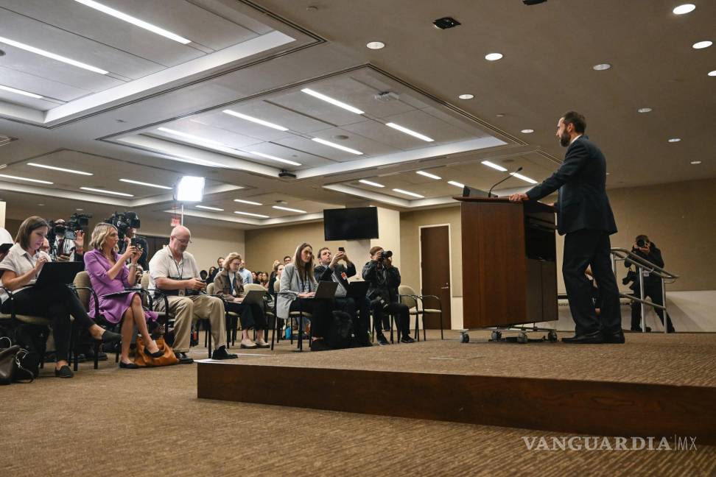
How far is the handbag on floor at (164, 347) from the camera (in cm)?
480.5
